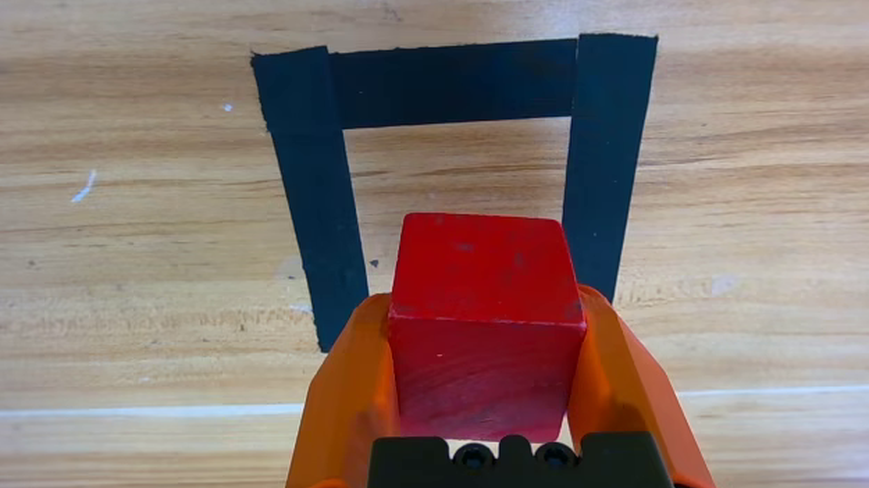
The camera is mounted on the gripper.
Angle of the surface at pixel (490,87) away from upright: 90 degrees
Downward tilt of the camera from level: 58 degrees
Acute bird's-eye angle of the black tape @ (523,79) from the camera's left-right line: 4 degrees
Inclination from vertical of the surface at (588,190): 90 degrees
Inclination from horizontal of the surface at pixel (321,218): 0 degrees
